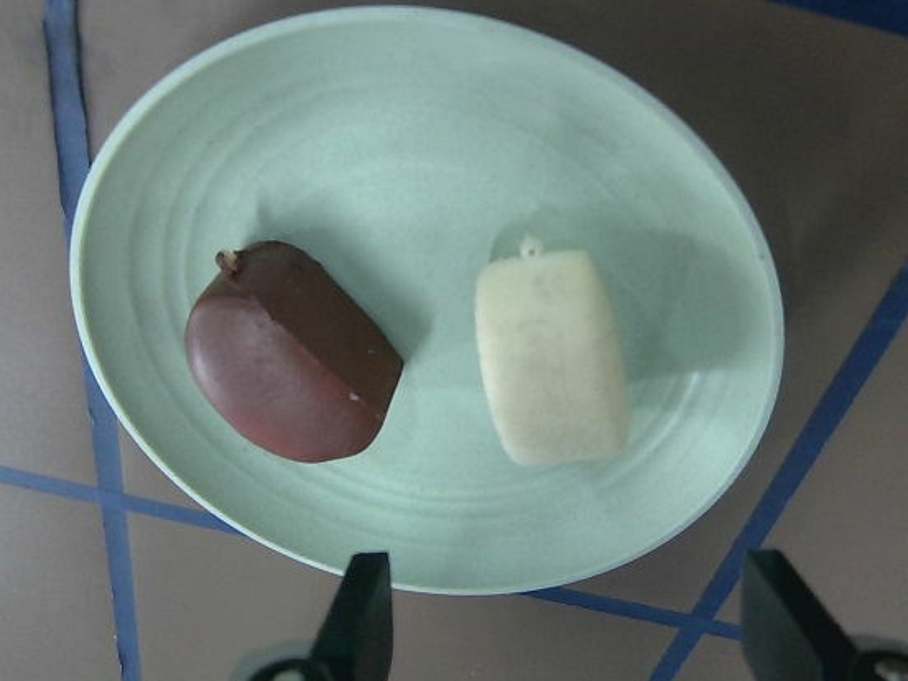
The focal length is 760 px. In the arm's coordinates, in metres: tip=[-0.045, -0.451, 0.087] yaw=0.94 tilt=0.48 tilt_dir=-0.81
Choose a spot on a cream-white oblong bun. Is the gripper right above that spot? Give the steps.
Cream-white oblong bun: pixel (550, 346)
Spot straight below the gripper: (568, 426)
Offset right in the image ≈ -0.005 m
Offset up in the image ≈ 0.022 m
Image right, in the arm's axes = (cos(yaw), sin(yaw)) = (cos(0.94), sin(0.94)) = (0.590, 0.808)
Image up, in the arm's axes = (-sin(yaw), cos(yaw)) = (-0.808, 0.590)
Move = offset right · image right + offset up · image up = -0.005 · (0.590, 0.808) + 0.022 · (-0.808, 0.590) = (-0.021, 0.009) m
Target = tip + move = (-0.045, -0.451) + (-0.021, 0.009) = (-0.066, -0.442) m
Distance to move = √((-0.021)² + 0.009²) = 0.023 m
Lined up (within 0.02 m)? 0.023 ≥ 0.02, so no
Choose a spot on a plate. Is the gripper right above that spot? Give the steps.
Plate: pixel (392, 140)
Spot straight below the gripper: (568, 426)
Offset right in the image ≈ -0.050 m
Offset up in the image ≈ 0.064 m
Image right, in the arm's axes = (cos(yaw), sin(yaw)) = (cos(0.94), sin(0.94)) = (0.590, 0.808)
Image up, in the arm's axes = (-sin(yaw), cos(yaw)) = (-0.808, 0.590)
Move = offset right · image right + offset up · image up = -0.050 · (0.590, 0.808) + 0.064 · (-0.808, 0.590) = (-0.081, -0.003) m
Target = tip + move = (-0.045, -0.451) + (-0.081, -0.003) = (-0.126, -0.454) m
Distance to move = √((-0.081)² + (-0.003)²) = 0.081 m
Lined up (within 0.02 m)? 0.081 ≥ 0.02, so no
